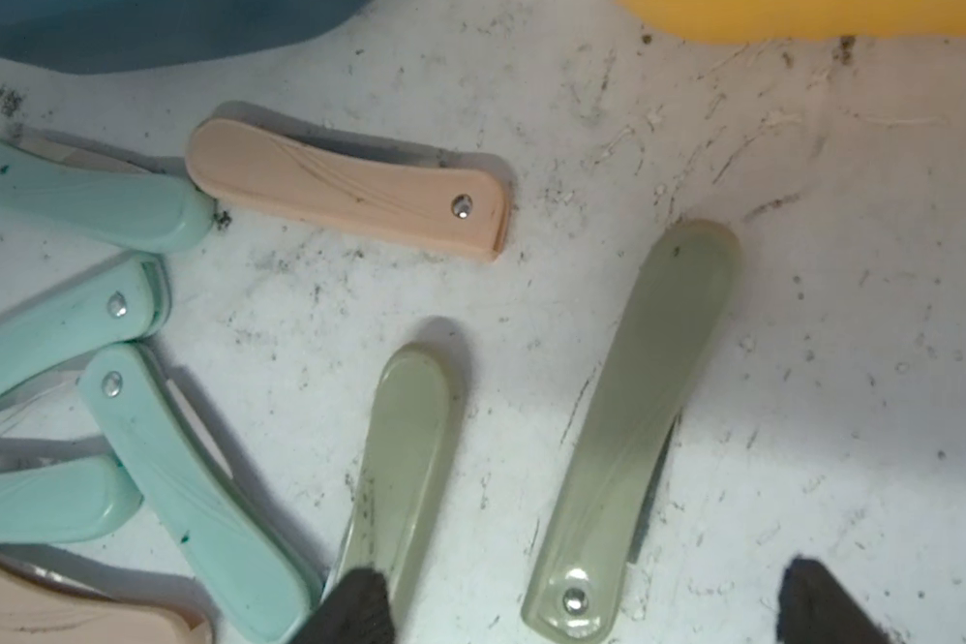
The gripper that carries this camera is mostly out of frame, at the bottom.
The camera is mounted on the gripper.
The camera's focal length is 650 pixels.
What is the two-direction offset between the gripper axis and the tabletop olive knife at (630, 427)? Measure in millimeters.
right by 12, down by 21
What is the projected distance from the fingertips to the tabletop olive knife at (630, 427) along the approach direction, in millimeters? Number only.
59
